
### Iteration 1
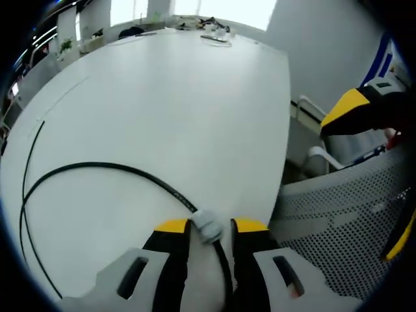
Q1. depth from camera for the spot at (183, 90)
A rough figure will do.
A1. I'd estimate 237 mm.

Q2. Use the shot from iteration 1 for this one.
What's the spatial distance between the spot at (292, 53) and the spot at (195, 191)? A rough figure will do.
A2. approx 2052 mm

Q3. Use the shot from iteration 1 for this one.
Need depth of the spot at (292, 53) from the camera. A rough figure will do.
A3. It's 1177 mm away.


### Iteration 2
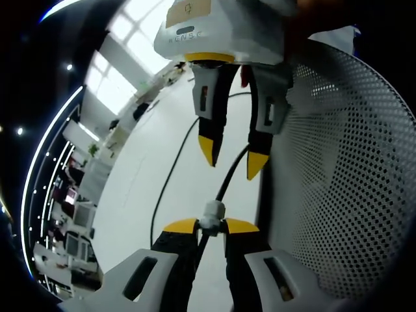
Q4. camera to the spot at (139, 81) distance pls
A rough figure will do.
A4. I'd say 2357 mm.

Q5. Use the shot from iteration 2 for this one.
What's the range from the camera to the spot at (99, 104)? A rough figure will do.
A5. About 3022 mm from the camera.

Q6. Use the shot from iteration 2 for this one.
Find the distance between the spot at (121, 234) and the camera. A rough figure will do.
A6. Around 425 mm.

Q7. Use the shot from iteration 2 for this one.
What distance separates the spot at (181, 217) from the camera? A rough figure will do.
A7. I'd estimate 322 mm.

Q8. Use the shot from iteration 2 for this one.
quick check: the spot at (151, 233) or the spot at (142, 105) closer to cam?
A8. That would be the spot at (151, 233).

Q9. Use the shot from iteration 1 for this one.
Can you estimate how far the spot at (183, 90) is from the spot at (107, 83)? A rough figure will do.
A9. My estimate is 210 mm.

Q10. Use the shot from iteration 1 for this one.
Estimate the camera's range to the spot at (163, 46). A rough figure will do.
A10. It's 413 mm away.

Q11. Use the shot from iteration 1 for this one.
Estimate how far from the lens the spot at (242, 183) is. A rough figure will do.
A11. 157 mm, roughly.

